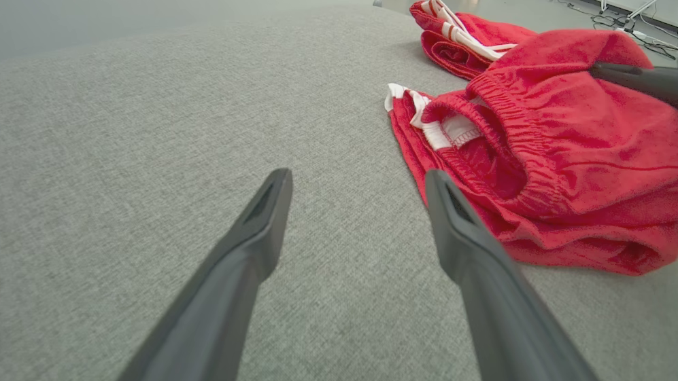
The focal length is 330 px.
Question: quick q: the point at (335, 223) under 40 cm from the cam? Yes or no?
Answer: Yes.

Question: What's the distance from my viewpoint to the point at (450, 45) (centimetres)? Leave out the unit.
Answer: 30.6

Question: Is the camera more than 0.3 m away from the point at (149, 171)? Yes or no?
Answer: No.

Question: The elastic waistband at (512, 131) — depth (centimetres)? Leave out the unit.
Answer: 16.8

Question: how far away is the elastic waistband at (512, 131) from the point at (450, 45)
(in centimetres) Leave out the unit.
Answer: 17.8

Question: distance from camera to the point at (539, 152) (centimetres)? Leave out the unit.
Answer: 16.1

